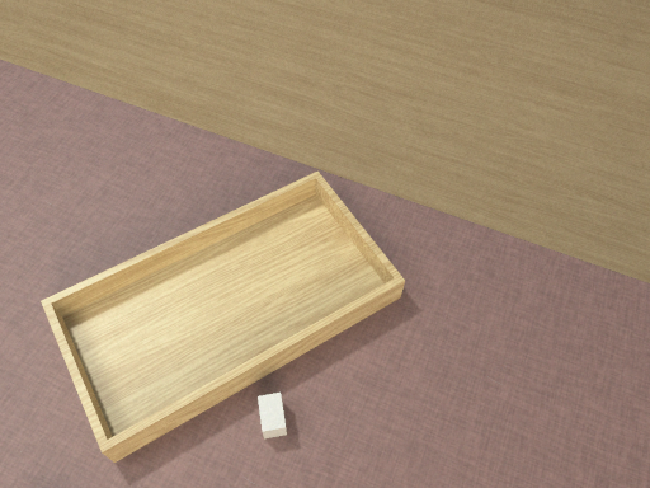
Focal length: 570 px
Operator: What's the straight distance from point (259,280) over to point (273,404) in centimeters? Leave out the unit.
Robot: 14.5
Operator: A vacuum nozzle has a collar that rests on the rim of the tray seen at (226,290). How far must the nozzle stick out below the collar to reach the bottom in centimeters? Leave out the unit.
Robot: 3.0
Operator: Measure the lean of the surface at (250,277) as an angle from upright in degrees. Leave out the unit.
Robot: 90
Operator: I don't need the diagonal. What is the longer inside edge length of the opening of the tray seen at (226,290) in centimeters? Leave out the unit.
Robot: 30.8
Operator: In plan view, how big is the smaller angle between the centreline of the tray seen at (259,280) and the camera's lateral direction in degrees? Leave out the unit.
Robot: 32
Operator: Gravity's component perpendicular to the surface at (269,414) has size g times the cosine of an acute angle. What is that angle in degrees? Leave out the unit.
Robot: 0
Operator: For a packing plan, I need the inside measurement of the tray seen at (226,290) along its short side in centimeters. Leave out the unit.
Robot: 15.6
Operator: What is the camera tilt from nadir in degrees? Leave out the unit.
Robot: 33
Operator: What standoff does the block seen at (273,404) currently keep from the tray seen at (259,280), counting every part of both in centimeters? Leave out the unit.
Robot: 2.3
